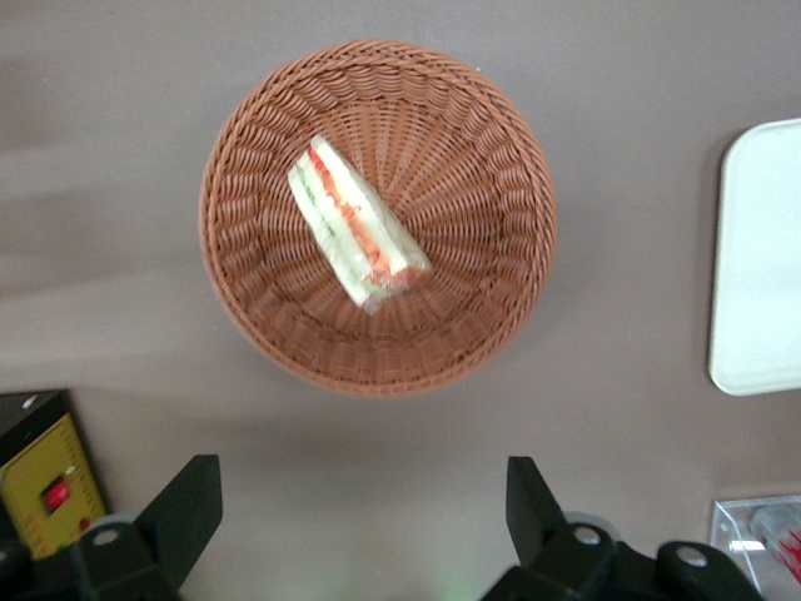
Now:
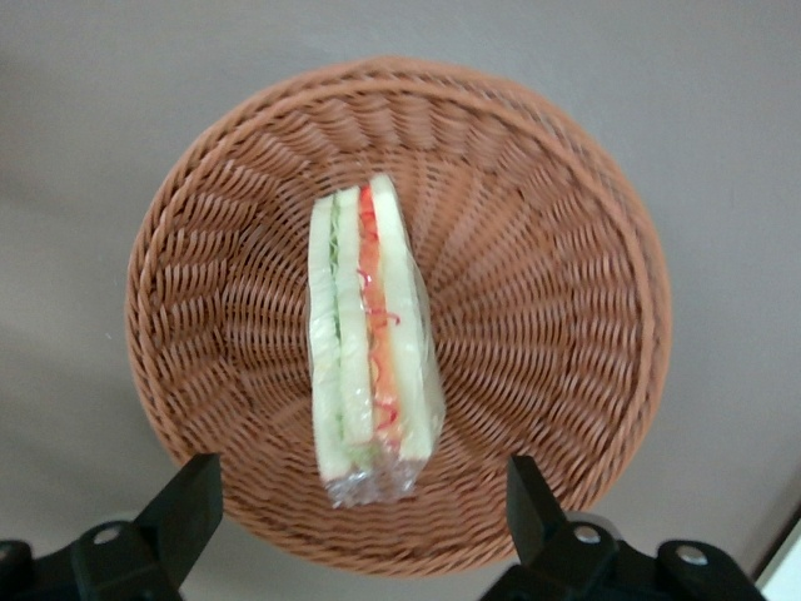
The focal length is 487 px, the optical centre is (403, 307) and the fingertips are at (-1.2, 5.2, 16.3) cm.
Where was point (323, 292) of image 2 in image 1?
[314, 217]
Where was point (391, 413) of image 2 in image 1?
[376, 254]
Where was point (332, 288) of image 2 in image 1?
[317, 212]
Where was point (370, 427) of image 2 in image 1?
[369, 266]
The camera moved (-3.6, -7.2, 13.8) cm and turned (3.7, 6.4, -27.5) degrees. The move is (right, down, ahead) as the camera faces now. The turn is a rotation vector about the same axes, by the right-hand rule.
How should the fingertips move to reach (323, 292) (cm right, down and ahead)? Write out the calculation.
In image 1: (314, 217)
Lens distortion: small
Corrected for the turn = (314, 217) rotated by (-3.7, -6.4, 27.5) degrees = (305, 203)
Shift in y = 203 − 292 = -89 px
Pixels from centre = 203 − 307 = -104 px
Depth = (focal length × move down − pixels from centre × move ahead) / shift = (487 × (-7.2) − (-104) × 13.8) / (-89) = (-3506.4 − (-1435.2)) / (-89) = -2071.2 / (-89) = 23.3 cm
Right of the camera = (x − centre x) × depth / focal length = (323 − 403) × 23.3 / 487 = -3.8 cm
Down from the camera = (y − centre y) × depth / focal length = (292 − 307) × 23.3 / 487 = -0.7 cm
Offset = (right, down, depth) − fingertips = (-3.8, -0.7, 23.3) − (-1.2, 5.2, 16.3) = (-2.6, -5.9, 7.0) cm
Between the fingers? no
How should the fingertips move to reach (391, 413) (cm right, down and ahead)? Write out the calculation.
In image 1: (376, 254)
Lens distortion: small
Corrected for the turn = (376, 254) rotated by (-3.7, -6.4, 27.5) degrees = (344, 265)
Shift in y = 265 − 413 = -148 px
Pixels from centre = 265 − 307 = -42 px
Depth = (focal length × move down − pixels from centre × move ahead) / shift = (487 × (-7.2) − (-42) × 13.8) / (-148) = (-3506.4 − (-579.6)) / (-148) = -2926.8 / (-148) = 19.8 cm
Right of the camera = (x − centre x) × depth / focal length = (391 − 403) × 19.8 / 487 = -0.5 cm
Down from the camera = (y − centre y) × depth / focal length = (413 − 307) × 19.8 / 487 = 4.3 cm
Offset = (right, down, depth) − fingertips = (-0.5, 4.3, 19.8) − (-1.2, 5.2, 16.3) = (0.7, -0.9, 3.5) cm
Between the fingers? no
